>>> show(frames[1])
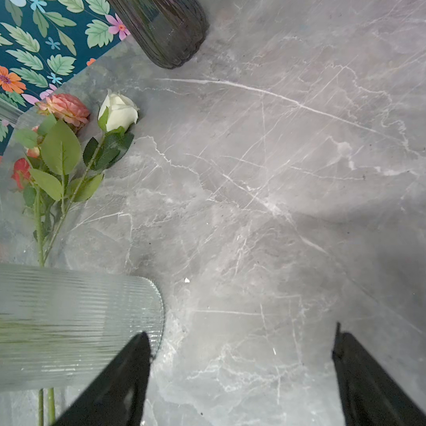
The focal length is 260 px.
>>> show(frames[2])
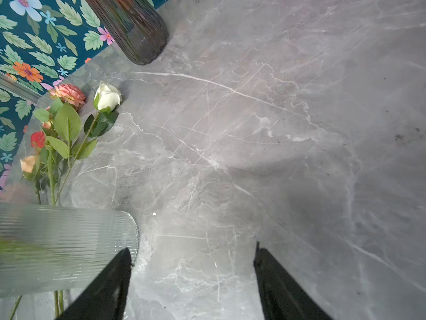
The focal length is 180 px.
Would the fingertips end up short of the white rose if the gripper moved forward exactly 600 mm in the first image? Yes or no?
no

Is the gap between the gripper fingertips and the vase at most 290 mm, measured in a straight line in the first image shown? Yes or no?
no

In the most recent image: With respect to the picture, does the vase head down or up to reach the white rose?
down

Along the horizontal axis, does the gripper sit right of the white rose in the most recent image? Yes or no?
yes

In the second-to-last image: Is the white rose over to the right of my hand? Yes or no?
no

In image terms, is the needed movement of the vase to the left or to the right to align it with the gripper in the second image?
right

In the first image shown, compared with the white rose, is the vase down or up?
up

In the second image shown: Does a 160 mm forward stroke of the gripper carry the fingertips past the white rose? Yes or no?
no

